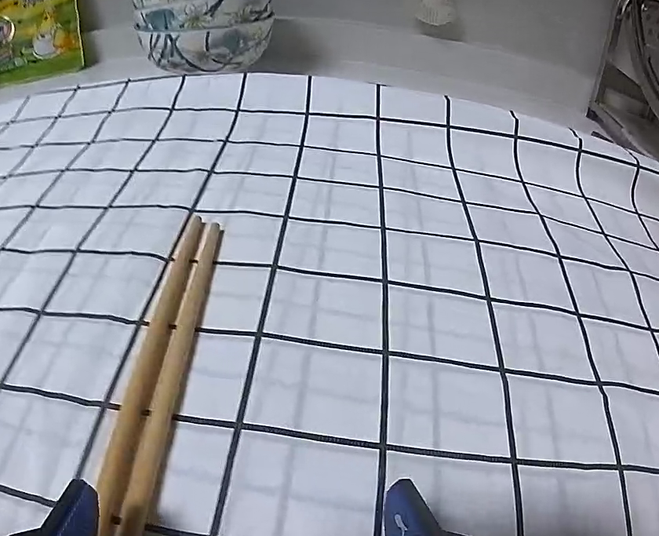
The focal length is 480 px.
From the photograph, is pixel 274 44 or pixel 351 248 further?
pixel 274 44

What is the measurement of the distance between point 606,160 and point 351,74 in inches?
9.34

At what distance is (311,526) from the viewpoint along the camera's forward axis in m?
0.121

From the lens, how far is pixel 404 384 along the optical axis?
0.537ft

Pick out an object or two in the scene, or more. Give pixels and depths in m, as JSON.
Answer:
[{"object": "checked cloth", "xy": [395, 328], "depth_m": 0.184}]

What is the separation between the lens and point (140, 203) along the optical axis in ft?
0.772

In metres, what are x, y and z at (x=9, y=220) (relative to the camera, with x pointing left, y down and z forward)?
(0.171, -0.034, 0.222)

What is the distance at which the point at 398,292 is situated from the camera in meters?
0.199

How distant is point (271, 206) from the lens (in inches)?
9.40

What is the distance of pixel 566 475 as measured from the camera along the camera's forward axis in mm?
141

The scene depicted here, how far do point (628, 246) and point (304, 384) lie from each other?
8.80 inches

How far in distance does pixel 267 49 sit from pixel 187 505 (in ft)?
1.444

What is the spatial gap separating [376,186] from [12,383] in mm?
202

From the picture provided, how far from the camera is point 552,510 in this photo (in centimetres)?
13.1

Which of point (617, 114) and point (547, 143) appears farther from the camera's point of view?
point (617, 114)

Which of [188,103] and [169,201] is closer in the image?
[169,201]

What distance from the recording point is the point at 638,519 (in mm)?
129

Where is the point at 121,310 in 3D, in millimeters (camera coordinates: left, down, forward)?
(81, 15, 177)
